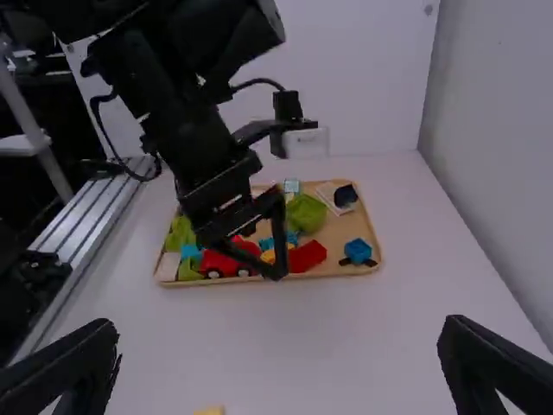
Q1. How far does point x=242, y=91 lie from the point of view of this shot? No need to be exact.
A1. 0.76 meters.

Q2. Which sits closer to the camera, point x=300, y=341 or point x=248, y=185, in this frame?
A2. Point x=248, y=185.

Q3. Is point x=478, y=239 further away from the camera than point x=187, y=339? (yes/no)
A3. Yes.

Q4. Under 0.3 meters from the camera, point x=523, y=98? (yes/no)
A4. No.

